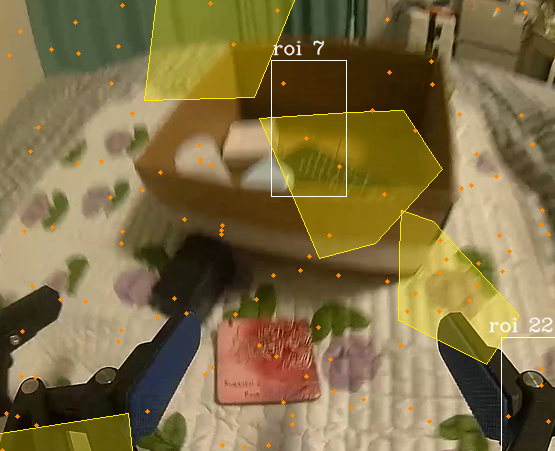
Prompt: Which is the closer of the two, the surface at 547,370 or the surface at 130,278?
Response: the surface at 547,370

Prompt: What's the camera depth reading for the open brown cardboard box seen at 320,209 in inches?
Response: approx. 6.9 inches

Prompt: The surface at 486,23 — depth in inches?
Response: approx. 43.5 inches

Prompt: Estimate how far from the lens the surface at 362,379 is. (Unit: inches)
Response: approx. 7.5 inches

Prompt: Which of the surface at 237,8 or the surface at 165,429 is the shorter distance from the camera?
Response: the surface at 165,429

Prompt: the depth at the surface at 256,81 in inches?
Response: approx. 12.6 inches

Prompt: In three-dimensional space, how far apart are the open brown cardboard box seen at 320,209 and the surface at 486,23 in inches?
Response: approx. 70.4 inches

